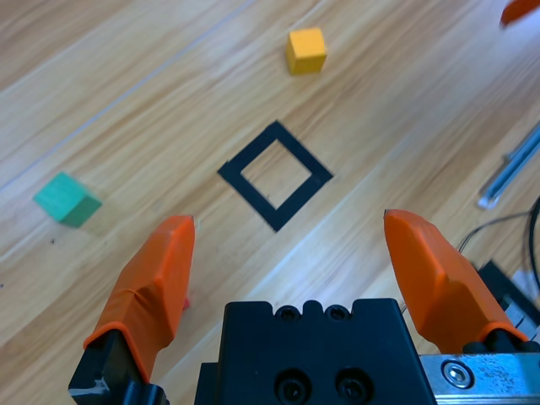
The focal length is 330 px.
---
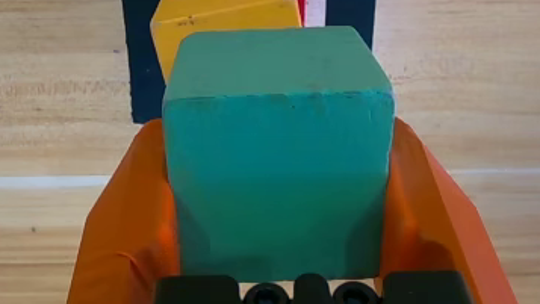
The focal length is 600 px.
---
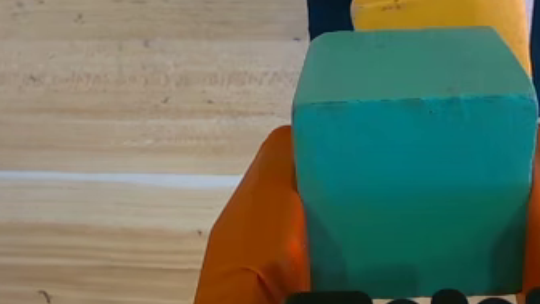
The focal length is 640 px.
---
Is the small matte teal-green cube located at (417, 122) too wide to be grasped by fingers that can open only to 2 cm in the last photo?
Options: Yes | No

Yes

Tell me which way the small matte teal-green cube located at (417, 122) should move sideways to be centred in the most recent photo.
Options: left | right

left

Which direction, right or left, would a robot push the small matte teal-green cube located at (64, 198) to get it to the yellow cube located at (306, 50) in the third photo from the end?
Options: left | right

right

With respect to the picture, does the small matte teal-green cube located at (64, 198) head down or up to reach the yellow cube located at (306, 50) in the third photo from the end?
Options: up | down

up

